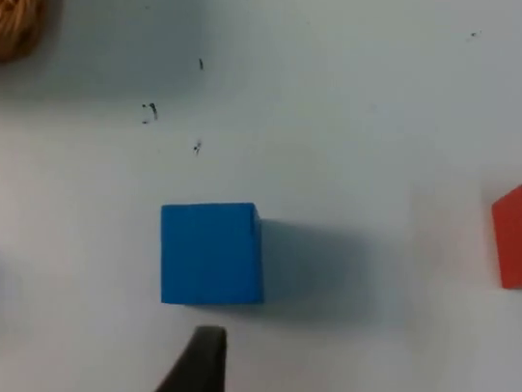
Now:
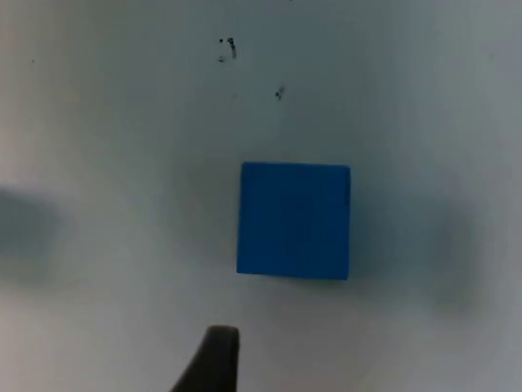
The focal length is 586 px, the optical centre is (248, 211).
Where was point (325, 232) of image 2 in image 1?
[234, 260]
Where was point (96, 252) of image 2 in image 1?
[37, 299]
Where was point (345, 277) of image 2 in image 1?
[254, 298]
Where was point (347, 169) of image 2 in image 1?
[252, 205]
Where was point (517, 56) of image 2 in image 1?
[392, 106]
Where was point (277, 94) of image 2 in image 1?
[195, 148]
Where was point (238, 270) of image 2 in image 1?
[162, 301]
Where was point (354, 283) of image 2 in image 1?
[270, 308]
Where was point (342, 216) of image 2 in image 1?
[247, 246]
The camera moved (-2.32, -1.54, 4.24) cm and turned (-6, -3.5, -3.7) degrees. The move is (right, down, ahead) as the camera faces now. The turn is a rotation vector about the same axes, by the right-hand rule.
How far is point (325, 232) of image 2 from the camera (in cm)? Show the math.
In image 1: (234, 260)
Lens distortion: small
With the camera's turn undone = (234, 260) rotated by (6, 3.5, 3.7) degrees = (269, 199)
Parallax in x = 269 − 325 = -56 px
Pixels from centre = 269 − 248 = 21 px
Depth = (focal length × move right − pixels from centre × move ahead) / parallax = (586 × (-2.32) − 21 × 4.24) / (-56) = (-1359.52 − 89.04) / (-56) = -1448.56 / (-56) = 25.9 cm
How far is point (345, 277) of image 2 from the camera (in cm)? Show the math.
In image 1: (254, 298)
Lens distortion: small
With the camera's turn undone = (254, 298) rotated by (6, 3.5, 3.7) degrees = (286, 238)
Parallax in x = 286 − 345 = -59 px
Pixels from centre = 286 − 248 = 38 px
Depth = (focal length × move right − pixels from centre × move ahead) / parallax = (586 × (-2.32) − 38 × 4.24) / (-59) = (-1359.52 − 161.12) / (-59) = -1520.64 / (-59) = 25.8 cm
